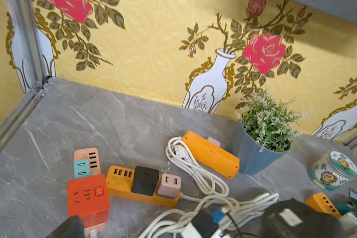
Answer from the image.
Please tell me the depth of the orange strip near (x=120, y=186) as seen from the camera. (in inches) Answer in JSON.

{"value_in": 15.4}

